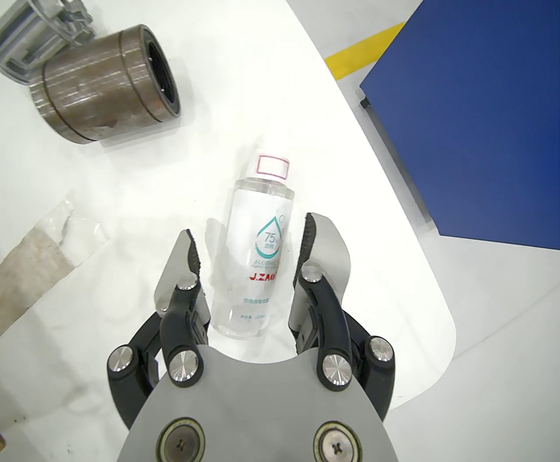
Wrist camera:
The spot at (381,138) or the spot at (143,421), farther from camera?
The spot at (381,138)

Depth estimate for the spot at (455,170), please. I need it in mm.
Approximately 529 mm

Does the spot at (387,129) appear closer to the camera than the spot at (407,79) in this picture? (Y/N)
N

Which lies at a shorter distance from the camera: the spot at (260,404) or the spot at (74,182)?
The spot at (260,404)

